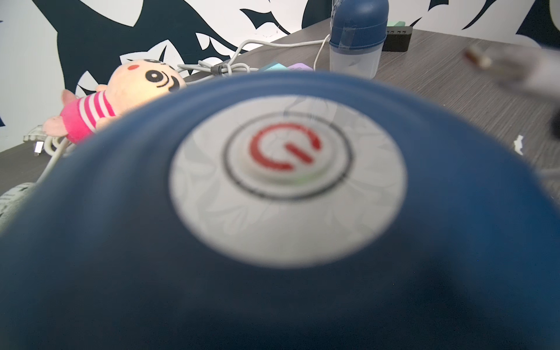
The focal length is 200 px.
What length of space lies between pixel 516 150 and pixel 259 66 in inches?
17.62

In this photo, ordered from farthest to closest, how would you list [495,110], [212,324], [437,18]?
[437,18], [495,110], [212,324]

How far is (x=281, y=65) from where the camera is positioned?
1.458 feet

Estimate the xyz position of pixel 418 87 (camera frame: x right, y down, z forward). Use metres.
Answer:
(0.219, -0.125, 0.322)

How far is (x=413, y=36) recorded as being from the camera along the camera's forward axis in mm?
460

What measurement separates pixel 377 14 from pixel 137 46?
0.475 m

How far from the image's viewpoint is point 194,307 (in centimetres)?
7.2

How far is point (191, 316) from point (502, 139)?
13.43 inches

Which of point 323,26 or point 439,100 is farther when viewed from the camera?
point 323,26

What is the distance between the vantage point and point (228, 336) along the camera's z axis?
64 millimetres

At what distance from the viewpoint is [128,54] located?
418mm

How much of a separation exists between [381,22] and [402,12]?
1.256ft

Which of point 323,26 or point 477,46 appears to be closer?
point 477,46

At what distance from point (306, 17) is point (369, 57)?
17.55 inches

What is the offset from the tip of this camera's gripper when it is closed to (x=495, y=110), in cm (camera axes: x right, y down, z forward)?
(28.3, -12.3, 16.8)

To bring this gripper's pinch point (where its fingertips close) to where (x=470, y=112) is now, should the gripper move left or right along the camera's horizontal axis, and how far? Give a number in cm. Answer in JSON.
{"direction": "right", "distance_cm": 25.4}

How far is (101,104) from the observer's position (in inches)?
10.65

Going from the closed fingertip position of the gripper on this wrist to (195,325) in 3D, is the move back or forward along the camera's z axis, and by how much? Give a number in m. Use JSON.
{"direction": "back", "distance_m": 0.034}

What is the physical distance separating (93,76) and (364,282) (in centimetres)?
57.4

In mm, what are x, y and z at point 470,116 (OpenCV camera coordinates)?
(247, -64, 261)

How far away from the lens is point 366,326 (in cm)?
6.6

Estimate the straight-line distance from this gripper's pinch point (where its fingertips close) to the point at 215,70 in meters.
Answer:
0.440

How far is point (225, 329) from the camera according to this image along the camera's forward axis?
0.276 feet

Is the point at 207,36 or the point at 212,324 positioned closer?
the point at 212,324

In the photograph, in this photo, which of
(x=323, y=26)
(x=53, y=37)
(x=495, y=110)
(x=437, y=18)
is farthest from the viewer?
(x=323, y=26)

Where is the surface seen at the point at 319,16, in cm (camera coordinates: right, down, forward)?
(11.6, -48.5, 66.6)

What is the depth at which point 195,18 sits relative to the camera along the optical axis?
463mm
